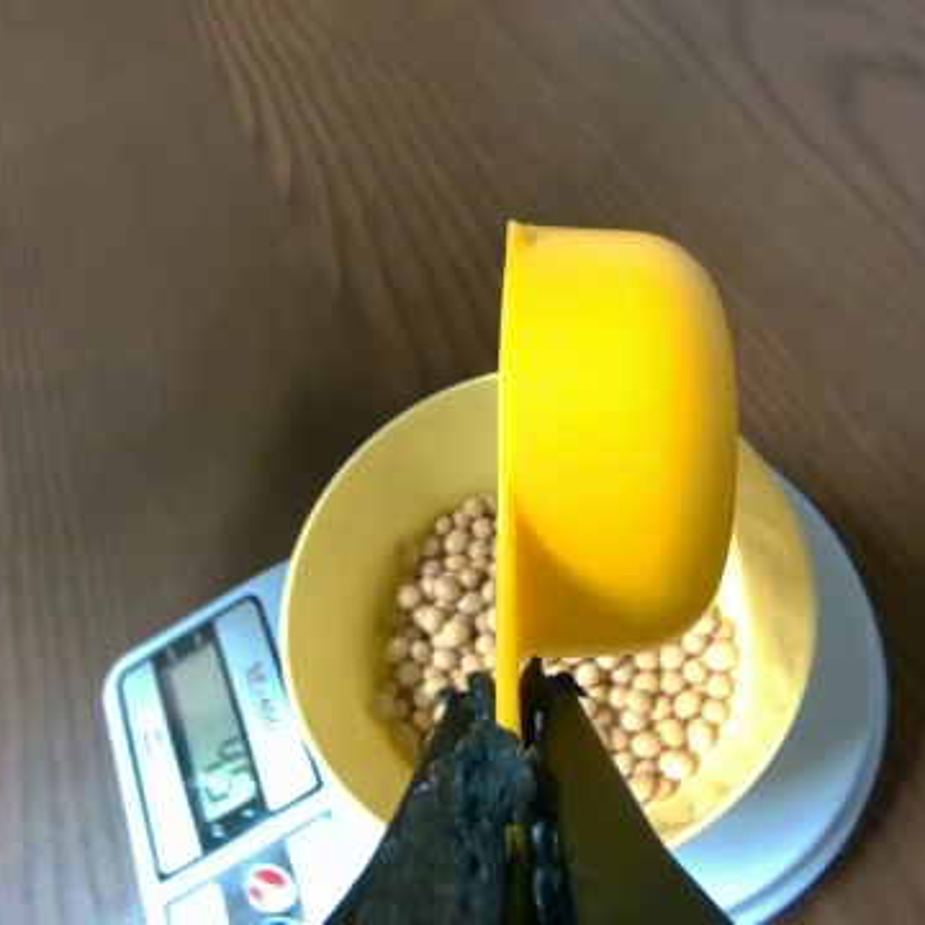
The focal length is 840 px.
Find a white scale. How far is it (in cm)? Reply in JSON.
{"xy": [253, 838], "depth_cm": 23.3}
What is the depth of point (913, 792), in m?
0.224
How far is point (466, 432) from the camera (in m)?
0.224
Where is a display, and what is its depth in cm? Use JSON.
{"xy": [219, 754], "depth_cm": 24.8}
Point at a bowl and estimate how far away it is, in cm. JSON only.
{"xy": [425, 463], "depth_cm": 22.5}
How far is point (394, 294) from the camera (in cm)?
35.5
